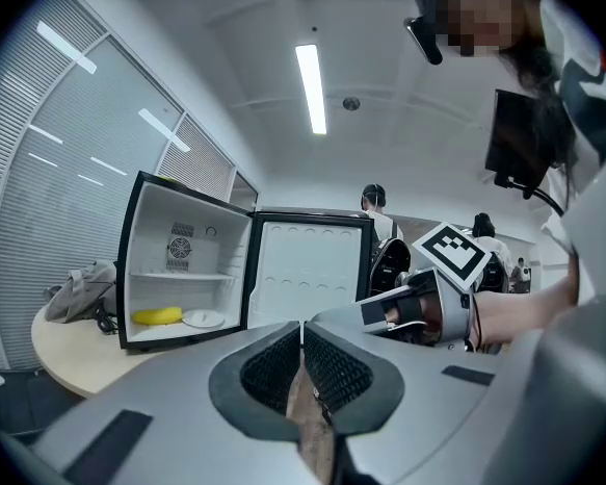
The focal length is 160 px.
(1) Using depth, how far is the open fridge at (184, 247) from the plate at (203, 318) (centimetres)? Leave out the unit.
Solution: 28.2
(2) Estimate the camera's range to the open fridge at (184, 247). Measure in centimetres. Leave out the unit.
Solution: 52.4
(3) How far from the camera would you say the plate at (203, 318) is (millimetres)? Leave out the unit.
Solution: 460
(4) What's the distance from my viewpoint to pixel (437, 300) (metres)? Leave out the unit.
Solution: 0.095
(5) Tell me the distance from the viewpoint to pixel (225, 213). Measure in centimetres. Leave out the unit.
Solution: 50.5
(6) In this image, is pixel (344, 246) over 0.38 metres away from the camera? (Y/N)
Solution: Y
